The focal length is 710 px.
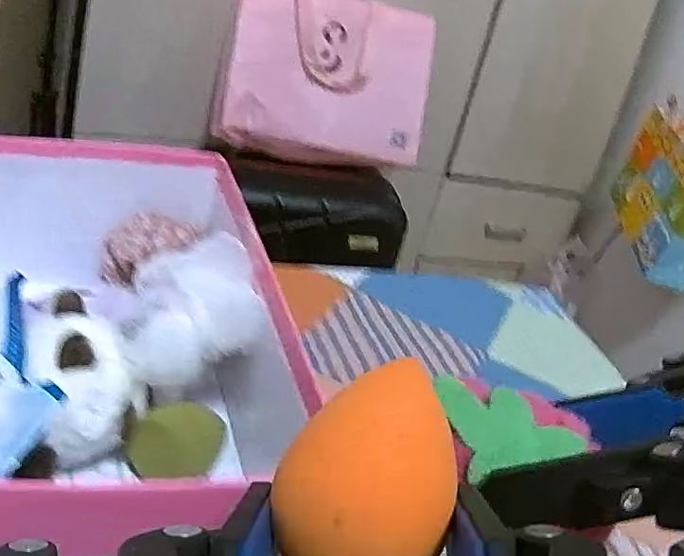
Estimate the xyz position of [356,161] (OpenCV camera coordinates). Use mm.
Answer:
(22, -186, 1113)

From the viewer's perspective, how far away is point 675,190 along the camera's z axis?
41.36 inches

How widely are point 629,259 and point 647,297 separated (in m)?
0.101

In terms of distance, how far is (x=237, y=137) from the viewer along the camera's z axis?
1.059 m

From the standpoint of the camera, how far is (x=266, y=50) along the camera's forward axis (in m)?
1.040

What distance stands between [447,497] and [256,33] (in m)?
1.011

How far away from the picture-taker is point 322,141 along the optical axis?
1078mm

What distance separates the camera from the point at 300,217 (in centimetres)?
106.2

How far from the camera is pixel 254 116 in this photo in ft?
3.430

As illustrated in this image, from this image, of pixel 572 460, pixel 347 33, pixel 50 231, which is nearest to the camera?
pixel 572 460

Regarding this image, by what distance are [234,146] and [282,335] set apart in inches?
32.04

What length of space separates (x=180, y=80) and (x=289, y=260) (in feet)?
1.176

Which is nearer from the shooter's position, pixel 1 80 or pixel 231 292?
pixel 231 292

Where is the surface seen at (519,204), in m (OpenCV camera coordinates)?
(0.370, -0.157, 1.444)

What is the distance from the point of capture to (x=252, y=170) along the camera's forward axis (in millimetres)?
1084

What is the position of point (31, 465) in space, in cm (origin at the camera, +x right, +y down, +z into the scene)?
(-14.2, 8.3, 29.2)

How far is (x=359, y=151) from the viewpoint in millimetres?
1096

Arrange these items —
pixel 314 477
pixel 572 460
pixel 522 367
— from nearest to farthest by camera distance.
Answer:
1. pixel 314 477
2. pixel 572 460
3. pixel 522 367

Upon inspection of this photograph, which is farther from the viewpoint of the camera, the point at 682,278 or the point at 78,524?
the point at 682,278

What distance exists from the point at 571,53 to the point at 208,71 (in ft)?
2.254

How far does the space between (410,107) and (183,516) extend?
0.969m

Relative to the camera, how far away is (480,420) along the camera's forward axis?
0.180 metres

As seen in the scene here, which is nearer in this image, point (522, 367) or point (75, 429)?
point (75, 429)
